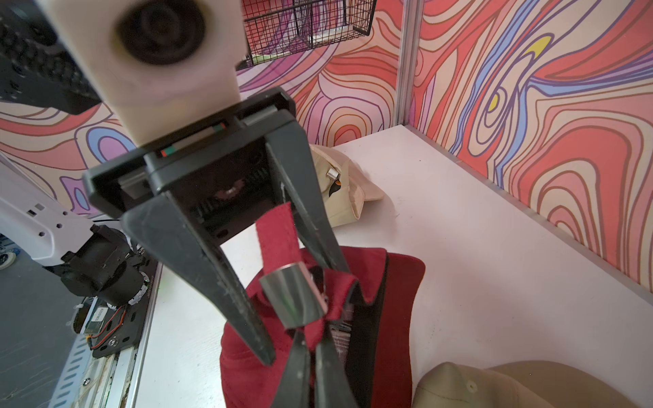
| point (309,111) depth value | 26 in |
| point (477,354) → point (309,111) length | 24 in |
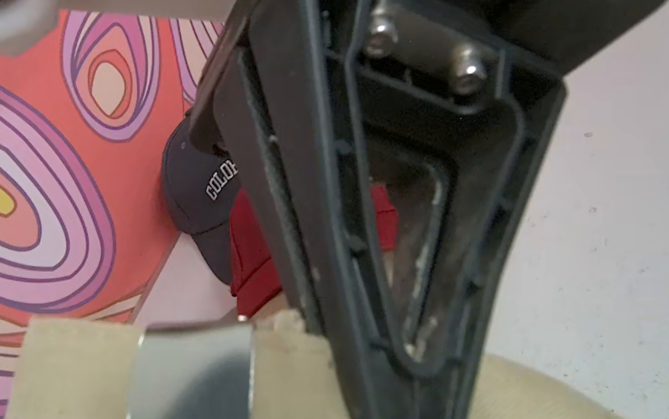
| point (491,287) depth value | 4 in |
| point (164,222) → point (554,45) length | 25 in |
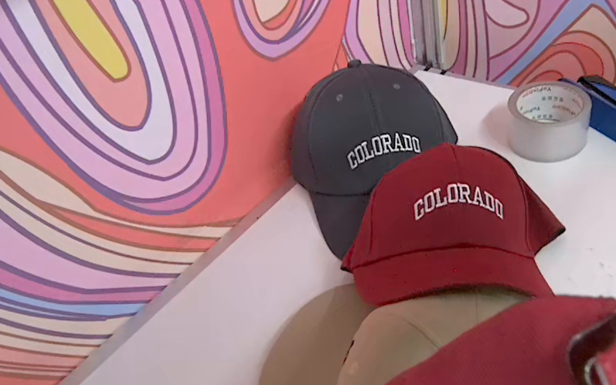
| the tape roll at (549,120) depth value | 23 in |
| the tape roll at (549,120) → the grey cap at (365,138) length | 9 in |
